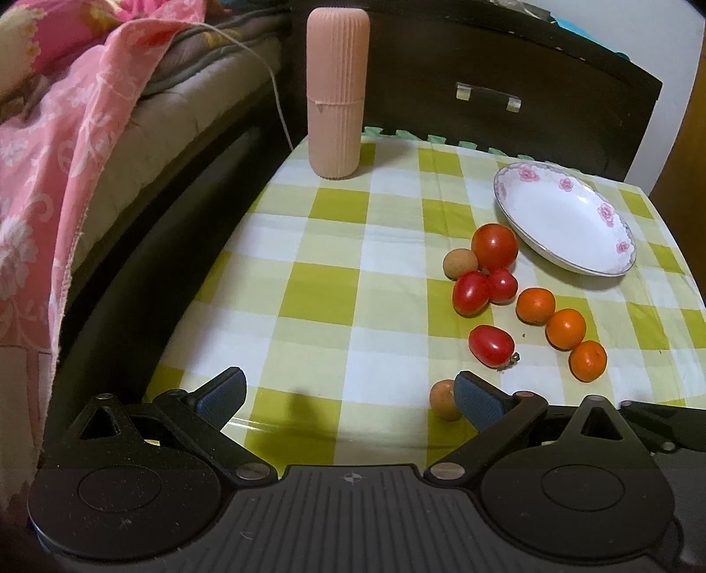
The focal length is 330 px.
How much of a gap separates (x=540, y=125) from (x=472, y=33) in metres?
0.165

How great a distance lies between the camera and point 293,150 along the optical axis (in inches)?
15.48

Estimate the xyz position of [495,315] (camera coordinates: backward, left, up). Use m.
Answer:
(-0.252, -0.116, -0.014)

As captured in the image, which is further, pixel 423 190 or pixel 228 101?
pixel 423 190

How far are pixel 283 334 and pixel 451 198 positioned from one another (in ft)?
0.779

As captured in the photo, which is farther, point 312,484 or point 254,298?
point 254,298

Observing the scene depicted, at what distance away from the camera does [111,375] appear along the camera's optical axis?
17.6 centimetres

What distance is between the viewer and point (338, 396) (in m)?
0.206

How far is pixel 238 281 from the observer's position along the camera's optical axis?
0.259 metres

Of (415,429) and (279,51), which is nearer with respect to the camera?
(415,429)

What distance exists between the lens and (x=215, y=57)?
241 millimetres

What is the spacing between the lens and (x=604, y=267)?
273 millimetres

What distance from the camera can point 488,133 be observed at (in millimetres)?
408

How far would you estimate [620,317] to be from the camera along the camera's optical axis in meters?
0.250

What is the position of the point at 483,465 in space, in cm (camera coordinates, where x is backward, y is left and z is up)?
(-6.1, -2.8, -3.6)

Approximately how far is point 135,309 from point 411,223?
255 millimetres

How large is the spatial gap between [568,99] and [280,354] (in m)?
0.488
